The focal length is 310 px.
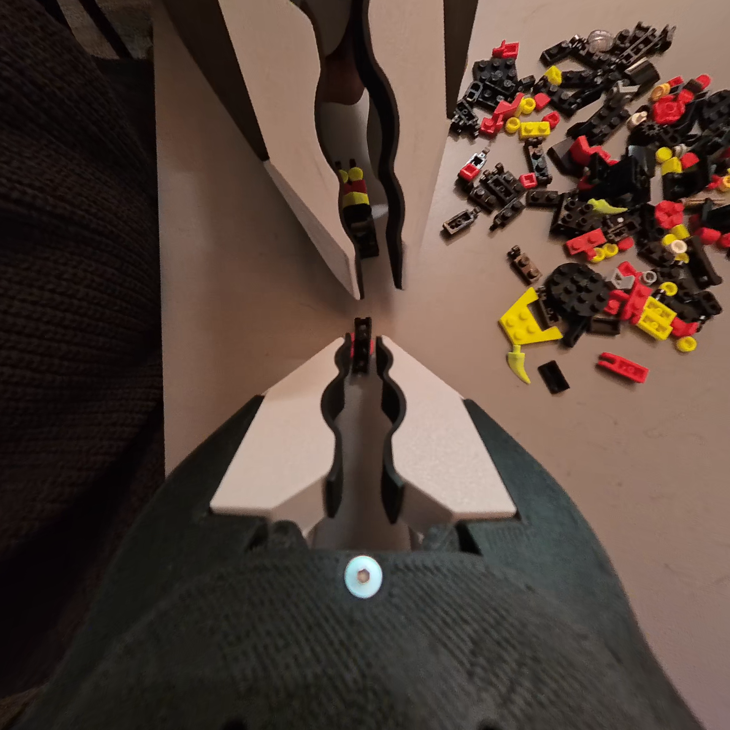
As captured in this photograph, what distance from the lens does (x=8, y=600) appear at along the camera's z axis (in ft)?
0.448

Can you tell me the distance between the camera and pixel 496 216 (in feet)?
0.558

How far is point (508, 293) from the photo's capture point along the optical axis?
0.168 meters

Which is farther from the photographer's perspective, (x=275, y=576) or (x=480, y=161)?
(x=480, y=161)

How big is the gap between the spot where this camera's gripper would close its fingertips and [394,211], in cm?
5.7

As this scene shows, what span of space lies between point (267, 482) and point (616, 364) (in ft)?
0.580

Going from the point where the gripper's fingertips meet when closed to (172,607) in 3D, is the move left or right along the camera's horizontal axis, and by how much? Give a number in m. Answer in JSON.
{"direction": "left", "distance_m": 0.029}

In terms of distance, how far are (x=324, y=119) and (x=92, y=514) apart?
24.3cm

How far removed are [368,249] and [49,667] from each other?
0.270 meters

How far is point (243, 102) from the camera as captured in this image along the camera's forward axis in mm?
96

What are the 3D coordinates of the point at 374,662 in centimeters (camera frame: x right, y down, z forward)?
(0.1, 4.0, 4.1)

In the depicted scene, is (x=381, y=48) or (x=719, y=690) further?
(x=719, y=690)

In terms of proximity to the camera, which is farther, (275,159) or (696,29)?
(696,29)

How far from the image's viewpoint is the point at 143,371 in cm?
15.5

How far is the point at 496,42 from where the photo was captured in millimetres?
188

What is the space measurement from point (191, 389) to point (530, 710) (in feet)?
0.550

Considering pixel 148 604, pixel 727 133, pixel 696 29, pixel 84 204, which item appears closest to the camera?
pixel 148 604

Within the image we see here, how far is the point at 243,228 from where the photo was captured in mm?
172

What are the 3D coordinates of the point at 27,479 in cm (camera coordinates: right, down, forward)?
(-13.2, 4.5, 12.0)

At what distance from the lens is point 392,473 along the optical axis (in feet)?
0.238

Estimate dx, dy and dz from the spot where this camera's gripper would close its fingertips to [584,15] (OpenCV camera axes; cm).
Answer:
(13.6, -20.2, 3.7)

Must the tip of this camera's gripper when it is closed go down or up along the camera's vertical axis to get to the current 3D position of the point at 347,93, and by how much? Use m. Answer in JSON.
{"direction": "up", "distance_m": 0.115}

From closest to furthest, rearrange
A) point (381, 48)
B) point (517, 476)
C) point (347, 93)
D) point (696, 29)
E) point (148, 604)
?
1. point (148, 604)
2. point (517, 476)
3. point (381, 48)
4. point (347, 93)
5. point (696, 29)

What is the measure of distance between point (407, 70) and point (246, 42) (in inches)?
1.95

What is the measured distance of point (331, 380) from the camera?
0.101 metres

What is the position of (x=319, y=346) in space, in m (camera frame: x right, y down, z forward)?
(-0.024, -0.010, 0.163)

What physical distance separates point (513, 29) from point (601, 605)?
288mm
